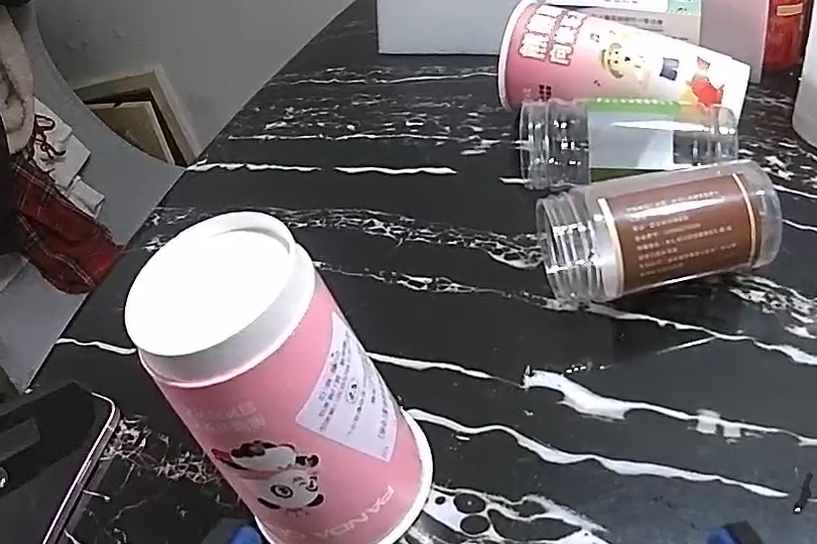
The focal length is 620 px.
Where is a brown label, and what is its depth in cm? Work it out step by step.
Position in the image: (674, 229)
Opposite edges: (673, 183), (694, 276)
Apparent size = √((694 − 673)² + (276 − 183)²) = 95 px
True size ≈ 4.6 cm
Depth = focal length × true size ÷ apparent size = 620 × 4.6 ÷ 95 = 30.0 cm
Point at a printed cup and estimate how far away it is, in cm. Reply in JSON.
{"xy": [573, 55], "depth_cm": 36.9}
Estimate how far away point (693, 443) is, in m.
0.268
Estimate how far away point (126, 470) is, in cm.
29.6
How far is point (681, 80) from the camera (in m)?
0.354
